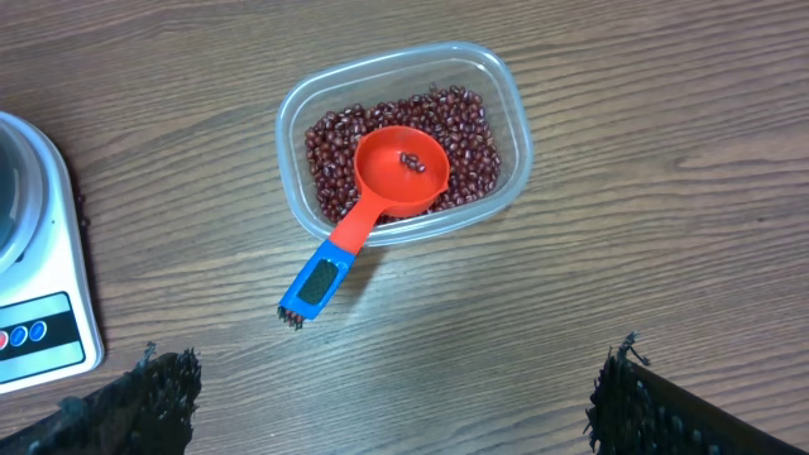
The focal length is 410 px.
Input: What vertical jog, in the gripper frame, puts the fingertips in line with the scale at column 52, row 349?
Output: down: 138 mm
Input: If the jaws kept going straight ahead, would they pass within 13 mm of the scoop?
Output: no
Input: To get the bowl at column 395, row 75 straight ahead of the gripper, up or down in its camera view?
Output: up
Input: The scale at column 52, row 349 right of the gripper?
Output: no
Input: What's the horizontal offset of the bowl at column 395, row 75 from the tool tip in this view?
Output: left: 6 mm
